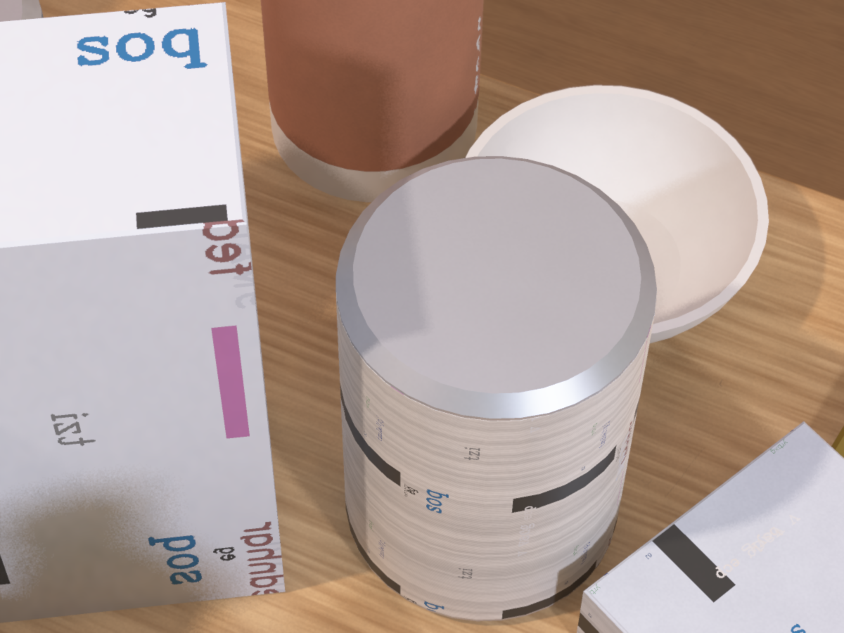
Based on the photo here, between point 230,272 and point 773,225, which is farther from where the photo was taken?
point 773,225

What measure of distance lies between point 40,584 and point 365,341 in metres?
0.123

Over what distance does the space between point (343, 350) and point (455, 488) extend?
4.2 centimetres

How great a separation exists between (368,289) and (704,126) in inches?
6.64

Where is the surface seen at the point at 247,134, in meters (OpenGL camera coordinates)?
(-0.054, 0.056, -0.630)

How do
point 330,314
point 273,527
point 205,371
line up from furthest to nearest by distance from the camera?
point 330,314, point 273,527, point 205,371

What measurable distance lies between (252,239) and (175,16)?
0.176 m

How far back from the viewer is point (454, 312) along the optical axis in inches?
18.12

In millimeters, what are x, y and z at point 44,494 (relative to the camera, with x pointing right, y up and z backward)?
(-90, -42, -484)

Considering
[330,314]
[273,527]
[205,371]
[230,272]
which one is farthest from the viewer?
[330,314]

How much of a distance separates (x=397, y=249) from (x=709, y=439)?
0.463ft

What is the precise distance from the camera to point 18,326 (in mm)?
426

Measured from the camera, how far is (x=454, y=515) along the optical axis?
1.601 feet

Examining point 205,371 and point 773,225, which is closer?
point 205,371

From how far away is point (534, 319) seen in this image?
45.9cm

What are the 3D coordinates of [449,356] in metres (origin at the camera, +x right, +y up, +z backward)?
(0.006, -0.009, -0.454)

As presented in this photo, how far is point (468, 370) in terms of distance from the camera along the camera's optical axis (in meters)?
0.452

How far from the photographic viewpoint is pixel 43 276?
41.3cm

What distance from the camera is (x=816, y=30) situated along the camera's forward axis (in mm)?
1904

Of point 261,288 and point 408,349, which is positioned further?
point 261,288

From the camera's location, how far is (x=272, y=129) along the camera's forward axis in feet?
2.056

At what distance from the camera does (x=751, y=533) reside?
520 millimetres

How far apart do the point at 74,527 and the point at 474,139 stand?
0.196 m
